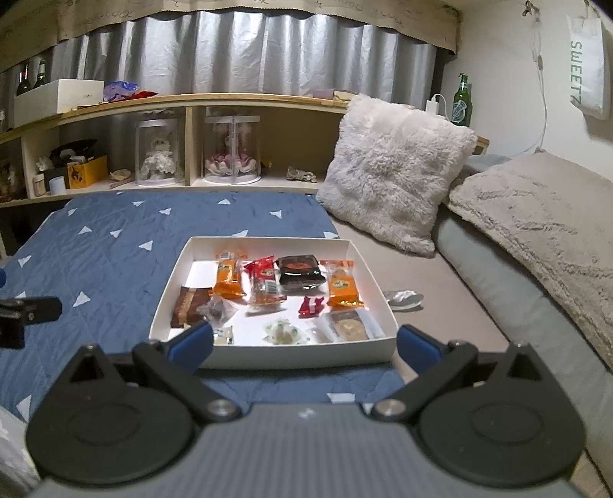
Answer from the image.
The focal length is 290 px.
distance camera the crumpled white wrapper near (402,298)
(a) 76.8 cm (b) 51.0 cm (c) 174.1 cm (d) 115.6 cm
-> (b)
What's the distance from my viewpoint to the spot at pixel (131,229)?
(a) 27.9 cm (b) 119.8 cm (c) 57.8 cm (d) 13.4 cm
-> (c)
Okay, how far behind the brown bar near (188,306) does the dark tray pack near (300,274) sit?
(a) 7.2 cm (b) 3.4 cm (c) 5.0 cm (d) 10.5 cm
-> (a)
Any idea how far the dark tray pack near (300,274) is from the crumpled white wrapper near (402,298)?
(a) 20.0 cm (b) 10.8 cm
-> (a)
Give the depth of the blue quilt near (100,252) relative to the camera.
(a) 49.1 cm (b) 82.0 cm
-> (a)
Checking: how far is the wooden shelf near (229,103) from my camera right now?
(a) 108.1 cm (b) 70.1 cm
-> (b)
